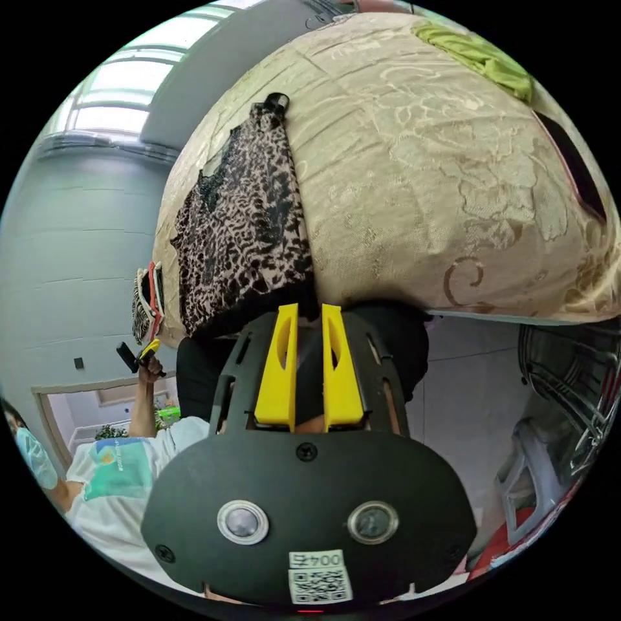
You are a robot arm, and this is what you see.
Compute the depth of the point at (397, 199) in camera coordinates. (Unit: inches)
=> 7.3in
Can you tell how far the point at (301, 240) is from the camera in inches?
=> 10.5in
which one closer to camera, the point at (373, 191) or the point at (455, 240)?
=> The point at (455, 240)
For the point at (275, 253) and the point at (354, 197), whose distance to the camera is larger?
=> The point at (275, 253)
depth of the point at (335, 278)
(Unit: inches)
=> 9.9in
